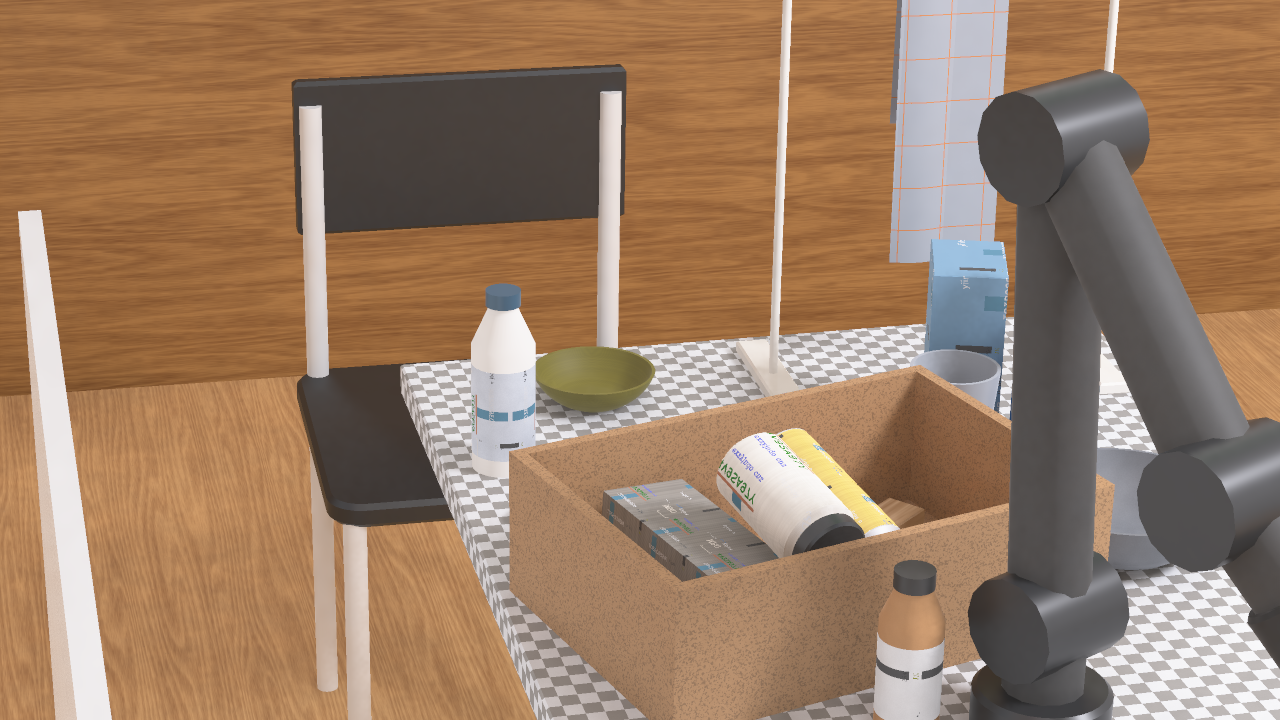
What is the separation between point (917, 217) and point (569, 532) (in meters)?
0.60

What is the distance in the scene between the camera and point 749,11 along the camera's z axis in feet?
15.28

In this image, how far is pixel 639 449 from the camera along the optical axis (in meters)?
2.18

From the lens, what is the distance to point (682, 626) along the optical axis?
6.355ft

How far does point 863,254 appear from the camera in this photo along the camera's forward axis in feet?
16.00

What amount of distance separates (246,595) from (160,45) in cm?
98.6

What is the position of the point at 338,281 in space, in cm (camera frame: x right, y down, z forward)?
(-50.8, -13.2, 468.4)

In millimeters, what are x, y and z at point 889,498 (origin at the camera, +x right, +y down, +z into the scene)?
(206, 114, 2295)

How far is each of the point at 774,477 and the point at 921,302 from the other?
9.622 ft

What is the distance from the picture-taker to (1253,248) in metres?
5.04

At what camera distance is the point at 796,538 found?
2007 mm

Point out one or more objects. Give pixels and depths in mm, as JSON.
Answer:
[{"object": "jar", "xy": [783, 497], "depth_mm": 2023}, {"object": "bowl", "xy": [594, 377], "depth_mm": 2553}]

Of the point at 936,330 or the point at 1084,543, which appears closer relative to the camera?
the point at 1084,543

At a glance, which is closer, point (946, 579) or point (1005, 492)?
point (946, 579)

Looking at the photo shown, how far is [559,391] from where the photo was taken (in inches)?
97.17

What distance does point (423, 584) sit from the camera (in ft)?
13.24

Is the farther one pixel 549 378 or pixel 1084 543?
pixel 549 378

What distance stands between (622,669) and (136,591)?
2105mm
